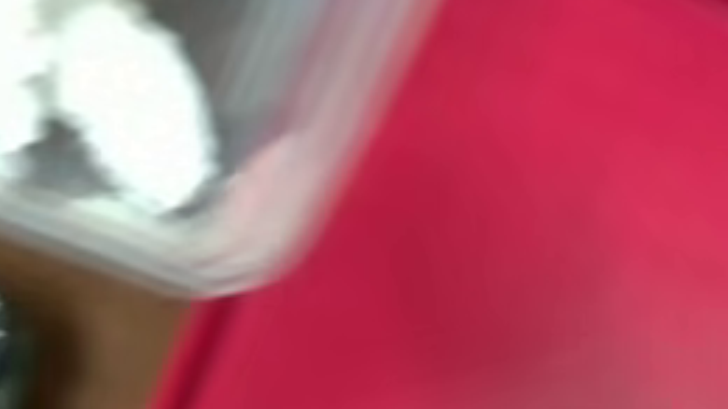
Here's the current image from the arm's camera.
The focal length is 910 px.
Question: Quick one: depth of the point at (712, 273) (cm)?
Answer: About 32.5 cm from the camera.

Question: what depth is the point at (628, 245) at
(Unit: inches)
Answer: 12.4 in or so.

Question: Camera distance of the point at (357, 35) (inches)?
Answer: It's about 7.2 in away.

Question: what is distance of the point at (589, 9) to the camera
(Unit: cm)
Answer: About 30.4 cm.

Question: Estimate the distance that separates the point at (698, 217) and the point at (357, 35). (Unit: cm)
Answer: Somewhere around 18.0 cm.

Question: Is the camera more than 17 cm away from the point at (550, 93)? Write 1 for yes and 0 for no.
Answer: 1

